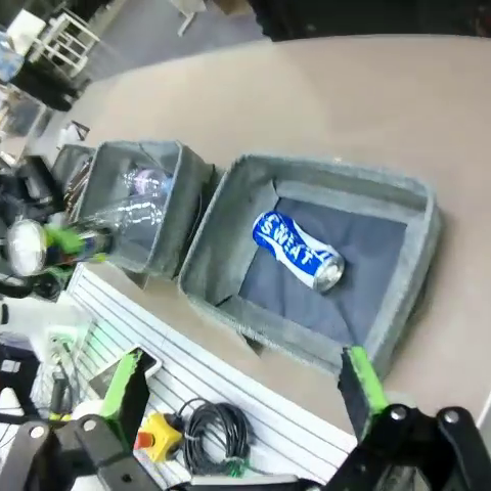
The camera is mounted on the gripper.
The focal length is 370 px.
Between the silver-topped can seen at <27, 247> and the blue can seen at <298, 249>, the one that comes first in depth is the silver-topped can.
